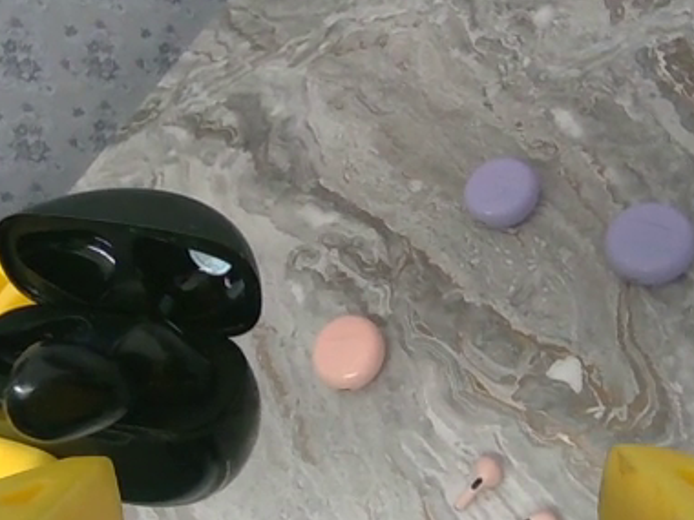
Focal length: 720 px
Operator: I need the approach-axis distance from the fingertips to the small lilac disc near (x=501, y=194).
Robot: Estimated 35.4 cm.
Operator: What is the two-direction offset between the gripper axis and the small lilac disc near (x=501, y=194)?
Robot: Go 9.8 cm to the right and 11.4 cm down.
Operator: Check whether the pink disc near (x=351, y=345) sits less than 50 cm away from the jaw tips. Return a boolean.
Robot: true
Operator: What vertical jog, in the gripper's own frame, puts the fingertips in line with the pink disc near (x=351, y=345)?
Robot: In the gripper's frame, the vertical correction needed to align with the pink disc near (x=351, y=345) is 19.6 cm down.
